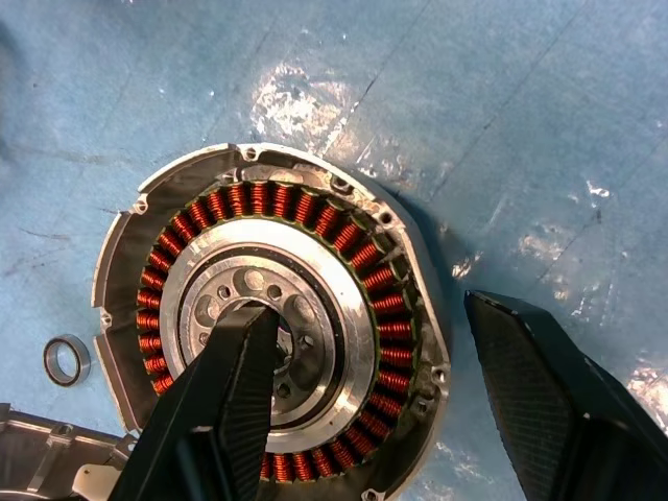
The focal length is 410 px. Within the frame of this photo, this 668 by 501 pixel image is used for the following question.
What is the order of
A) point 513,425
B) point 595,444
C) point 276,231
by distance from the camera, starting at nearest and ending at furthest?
point 595,444 < point 513,425 < point 276,231

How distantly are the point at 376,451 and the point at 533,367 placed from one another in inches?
2.00

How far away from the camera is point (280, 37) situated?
123 millimetres

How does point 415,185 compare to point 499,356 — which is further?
point 415,185

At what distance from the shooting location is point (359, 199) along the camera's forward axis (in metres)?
0.098

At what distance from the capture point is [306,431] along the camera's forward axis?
105mm

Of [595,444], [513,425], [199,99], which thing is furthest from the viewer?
[199,99]

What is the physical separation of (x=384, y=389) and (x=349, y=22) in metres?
0.099

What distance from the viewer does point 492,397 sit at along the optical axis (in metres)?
0.095

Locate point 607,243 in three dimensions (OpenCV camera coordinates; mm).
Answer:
(66, -3, 99)

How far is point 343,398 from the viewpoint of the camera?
0.334 feet

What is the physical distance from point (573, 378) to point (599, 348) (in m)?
0.047

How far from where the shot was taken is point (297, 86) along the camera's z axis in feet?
0.404

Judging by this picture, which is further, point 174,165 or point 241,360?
point 174,165

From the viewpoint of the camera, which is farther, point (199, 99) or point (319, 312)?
point (199, 99)

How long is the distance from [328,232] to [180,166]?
1.74 inches

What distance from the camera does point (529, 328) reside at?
7.4cm

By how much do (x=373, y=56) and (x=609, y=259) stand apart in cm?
8.1

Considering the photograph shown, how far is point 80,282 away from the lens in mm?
172

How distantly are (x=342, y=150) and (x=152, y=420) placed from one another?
85 millimetres

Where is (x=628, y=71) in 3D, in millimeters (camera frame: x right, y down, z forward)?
(67, -42, 93)

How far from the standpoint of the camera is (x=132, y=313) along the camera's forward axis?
12.2 centimetres

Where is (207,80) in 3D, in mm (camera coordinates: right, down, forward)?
(-42, -58, 136)
